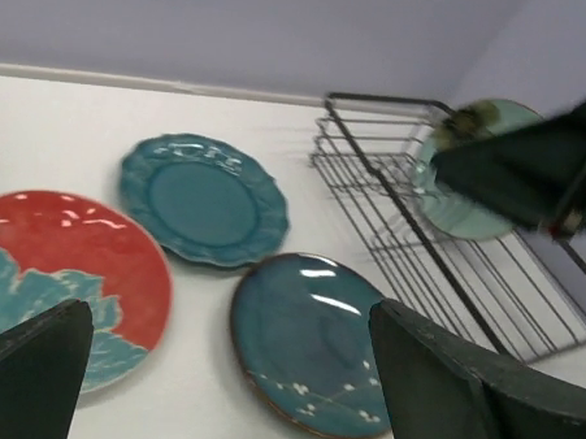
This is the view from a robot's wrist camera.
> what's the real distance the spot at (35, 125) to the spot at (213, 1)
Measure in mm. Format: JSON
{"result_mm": 286}
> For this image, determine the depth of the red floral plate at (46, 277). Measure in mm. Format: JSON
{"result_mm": 439}
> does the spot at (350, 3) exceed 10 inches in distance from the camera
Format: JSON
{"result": true}
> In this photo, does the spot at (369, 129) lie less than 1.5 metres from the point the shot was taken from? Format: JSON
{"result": true}
